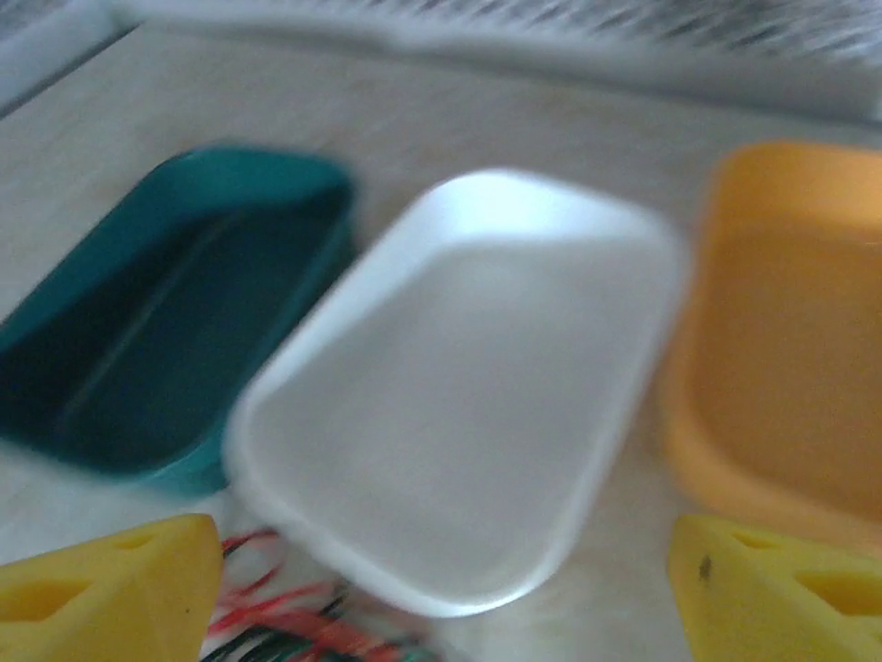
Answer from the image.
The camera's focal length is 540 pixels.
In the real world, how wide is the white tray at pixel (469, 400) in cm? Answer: 18.2
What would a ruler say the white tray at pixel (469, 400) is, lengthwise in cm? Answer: 27.9
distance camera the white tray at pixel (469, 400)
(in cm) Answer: 32.1
